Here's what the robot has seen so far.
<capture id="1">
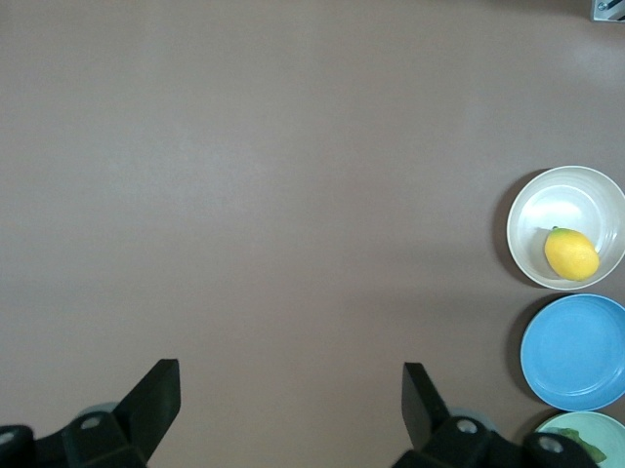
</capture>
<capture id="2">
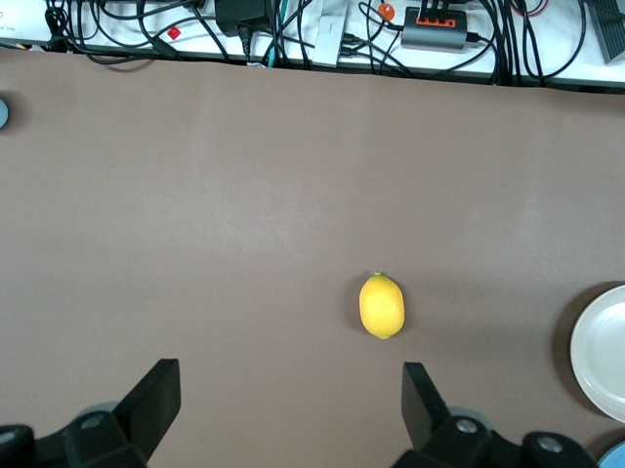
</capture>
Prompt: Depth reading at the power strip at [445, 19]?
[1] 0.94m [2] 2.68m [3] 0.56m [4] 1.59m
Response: 3

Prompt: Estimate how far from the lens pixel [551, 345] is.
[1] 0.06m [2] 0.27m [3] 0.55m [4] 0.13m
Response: 3

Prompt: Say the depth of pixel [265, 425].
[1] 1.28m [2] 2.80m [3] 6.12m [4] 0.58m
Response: 4

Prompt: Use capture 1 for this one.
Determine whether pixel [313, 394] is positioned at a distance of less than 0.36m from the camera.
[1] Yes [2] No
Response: 2

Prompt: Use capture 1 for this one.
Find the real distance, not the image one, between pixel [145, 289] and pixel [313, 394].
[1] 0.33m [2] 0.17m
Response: 1

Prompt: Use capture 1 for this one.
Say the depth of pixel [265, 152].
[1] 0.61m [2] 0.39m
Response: 1

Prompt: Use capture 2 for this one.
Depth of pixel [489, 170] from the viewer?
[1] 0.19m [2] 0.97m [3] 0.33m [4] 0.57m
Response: 4

